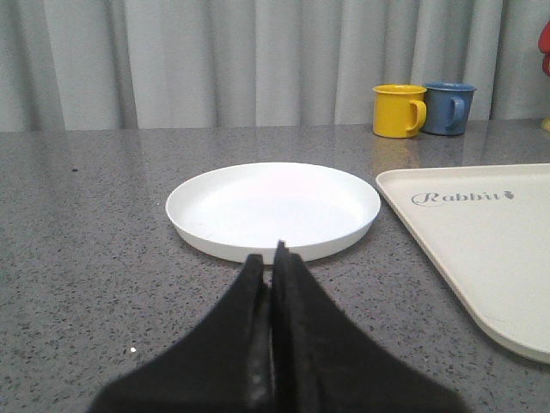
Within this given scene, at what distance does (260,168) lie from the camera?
0.45 m

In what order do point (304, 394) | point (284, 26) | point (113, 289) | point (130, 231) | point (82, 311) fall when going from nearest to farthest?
point (304, 394)
point (82, 311)
point (113, 289)
point (130, 231)
point (284, 26)

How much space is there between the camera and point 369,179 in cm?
46.5

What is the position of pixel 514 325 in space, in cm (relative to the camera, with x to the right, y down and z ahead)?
(13.2, 7.7, 23.6)

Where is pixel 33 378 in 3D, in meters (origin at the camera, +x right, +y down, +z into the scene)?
(-0.119, 0.094, 0.209)

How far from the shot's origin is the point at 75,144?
628 millimetres

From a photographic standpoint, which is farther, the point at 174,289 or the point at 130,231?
the point at 130,231

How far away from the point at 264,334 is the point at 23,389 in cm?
17.7

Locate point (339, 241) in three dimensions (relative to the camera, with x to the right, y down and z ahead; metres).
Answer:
(0.045, 0.038, 0.300)

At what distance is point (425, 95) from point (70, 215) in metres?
0.50

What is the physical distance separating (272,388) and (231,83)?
2.132ft

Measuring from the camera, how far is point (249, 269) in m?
0.11

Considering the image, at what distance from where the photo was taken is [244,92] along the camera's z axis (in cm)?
69.9

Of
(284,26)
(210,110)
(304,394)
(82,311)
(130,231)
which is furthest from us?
(210,110)

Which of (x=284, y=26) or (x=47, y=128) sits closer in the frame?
(x=284, y=26)

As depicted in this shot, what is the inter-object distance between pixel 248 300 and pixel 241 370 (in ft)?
0.09

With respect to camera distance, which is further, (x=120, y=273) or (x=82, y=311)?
(x=120, y=273)

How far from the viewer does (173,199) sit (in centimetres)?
37.0

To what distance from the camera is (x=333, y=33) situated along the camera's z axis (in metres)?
0.67

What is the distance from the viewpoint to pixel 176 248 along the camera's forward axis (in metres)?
0.33

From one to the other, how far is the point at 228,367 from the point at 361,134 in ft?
2.01

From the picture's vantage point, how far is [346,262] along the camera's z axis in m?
0.30

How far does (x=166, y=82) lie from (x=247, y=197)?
1.138 feet
